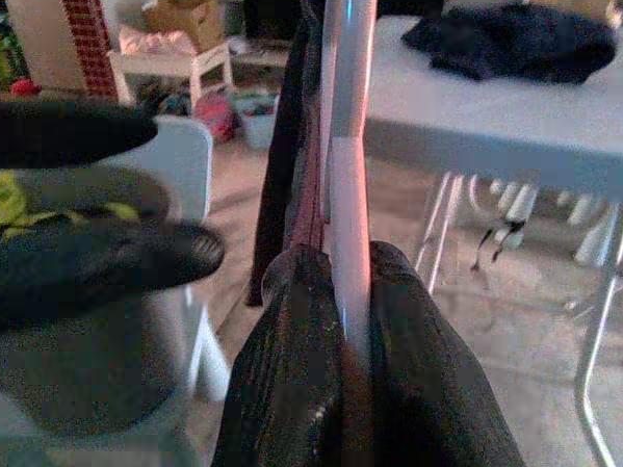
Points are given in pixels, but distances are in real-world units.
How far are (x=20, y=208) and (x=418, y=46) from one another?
2.062 feet

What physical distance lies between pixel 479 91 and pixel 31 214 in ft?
2.088

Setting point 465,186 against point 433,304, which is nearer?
point 433,304

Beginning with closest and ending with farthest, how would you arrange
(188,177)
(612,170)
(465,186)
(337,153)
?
(337,153)
(612,170)
(188,177)
(465,186)

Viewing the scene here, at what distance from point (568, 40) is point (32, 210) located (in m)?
0.744

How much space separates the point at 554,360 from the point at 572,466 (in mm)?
264

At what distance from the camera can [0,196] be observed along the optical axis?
1.972 feet

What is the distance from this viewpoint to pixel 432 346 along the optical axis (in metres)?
0.063

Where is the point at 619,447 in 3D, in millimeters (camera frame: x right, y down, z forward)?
(627, 437, 873)

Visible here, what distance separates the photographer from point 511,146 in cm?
35.1

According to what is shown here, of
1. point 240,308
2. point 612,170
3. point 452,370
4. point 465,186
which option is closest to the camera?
point 452,370

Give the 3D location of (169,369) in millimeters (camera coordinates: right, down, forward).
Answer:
(-209, 200, 620)

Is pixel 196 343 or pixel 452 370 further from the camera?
pixel 196 343

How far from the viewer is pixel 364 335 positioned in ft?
0.225

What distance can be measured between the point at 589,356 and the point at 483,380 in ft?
3.042

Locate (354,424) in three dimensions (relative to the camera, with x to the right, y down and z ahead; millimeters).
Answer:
(7, 30, 66)

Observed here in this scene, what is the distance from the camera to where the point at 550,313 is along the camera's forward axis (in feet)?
3.822

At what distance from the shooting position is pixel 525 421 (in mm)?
912

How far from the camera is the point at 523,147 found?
0.348 meters

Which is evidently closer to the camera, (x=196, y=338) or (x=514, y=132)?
(x=514, y=132)

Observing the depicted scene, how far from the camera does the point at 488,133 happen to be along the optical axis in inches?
14.00

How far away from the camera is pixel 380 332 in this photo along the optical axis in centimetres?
6.6

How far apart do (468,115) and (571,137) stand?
0.085 meters
